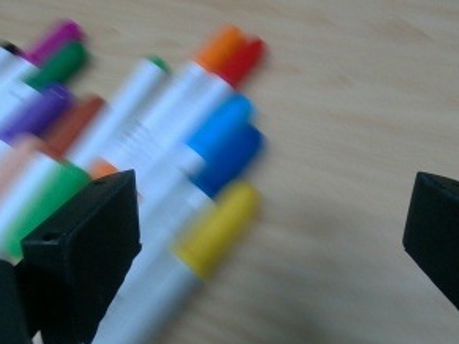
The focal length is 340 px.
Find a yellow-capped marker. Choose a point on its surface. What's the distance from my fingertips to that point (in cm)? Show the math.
Where the fingertips would meet: at (264, 194), depth ≈ 11.2 cm
Yellow-capped marker: at (220, 226), depth ≈ 14.7 cm
Forward = object depth - fingertip depth = 14.7 - 11.2 = 3.5 cm
Right of the fingertips ≈ -1.6 cm
Down from the fingertips ≈ 1.6 cm
Straight-line distance = √(forward² + right² + down²) = √(3.5² + (-1.6)² + 1.6²) = 4.2 cm
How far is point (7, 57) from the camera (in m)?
0.217
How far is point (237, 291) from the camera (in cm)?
14.7
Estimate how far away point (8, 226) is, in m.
0.151
